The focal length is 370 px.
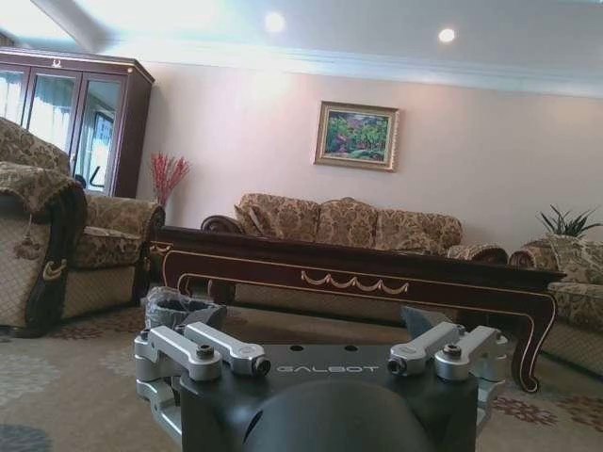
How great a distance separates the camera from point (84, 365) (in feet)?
4.083

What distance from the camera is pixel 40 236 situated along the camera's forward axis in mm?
1438

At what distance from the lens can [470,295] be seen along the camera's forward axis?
154.3 cm

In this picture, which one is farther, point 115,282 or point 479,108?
point 479,108

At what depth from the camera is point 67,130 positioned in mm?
3529

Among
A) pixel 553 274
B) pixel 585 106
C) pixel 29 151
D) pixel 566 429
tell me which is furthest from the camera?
pixel 585 106

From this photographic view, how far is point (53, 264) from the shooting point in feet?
4.935

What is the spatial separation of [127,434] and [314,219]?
2676 mm

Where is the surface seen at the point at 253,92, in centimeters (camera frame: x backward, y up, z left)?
(-384.0, 141.7, 44.6)

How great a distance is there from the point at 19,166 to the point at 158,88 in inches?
112.00

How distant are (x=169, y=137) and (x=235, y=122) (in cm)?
71.1

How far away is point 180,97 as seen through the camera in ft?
12.732

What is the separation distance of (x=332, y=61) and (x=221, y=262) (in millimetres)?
2966

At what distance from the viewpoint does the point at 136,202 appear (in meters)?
2.322

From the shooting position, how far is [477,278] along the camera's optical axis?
1538 millimetres

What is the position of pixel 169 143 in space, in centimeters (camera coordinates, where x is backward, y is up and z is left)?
(-384.8, 88.9, 133.3)

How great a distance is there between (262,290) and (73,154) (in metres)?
2.347

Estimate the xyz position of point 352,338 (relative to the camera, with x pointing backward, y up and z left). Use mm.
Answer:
(-2156, -643, -327)

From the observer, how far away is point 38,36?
3753 mm

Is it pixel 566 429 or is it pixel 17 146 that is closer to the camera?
pixel 566 429

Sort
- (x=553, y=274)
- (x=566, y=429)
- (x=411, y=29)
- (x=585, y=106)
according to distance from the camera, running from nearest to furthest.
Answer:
(x=566, y=429), (x=553, y=274), (x=411, y=29), (x=585, y=106)

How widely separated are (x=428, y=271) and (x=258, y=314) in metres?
1.350
